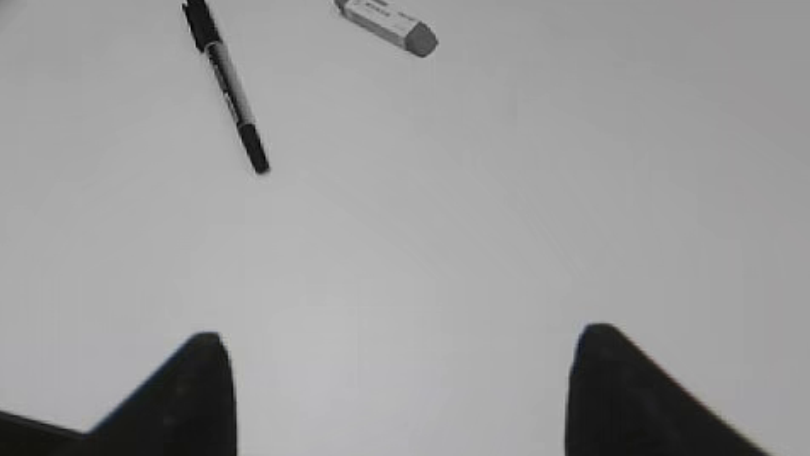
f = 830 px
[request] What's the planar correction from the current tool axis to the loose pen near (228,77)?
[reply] Left: 3.4in, down: 1.7in
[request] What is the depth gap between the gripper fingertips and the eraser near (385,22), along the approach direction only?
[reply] 14.4in
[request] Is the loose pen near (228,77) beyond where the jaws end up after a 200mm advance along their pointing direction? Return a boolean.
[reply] True
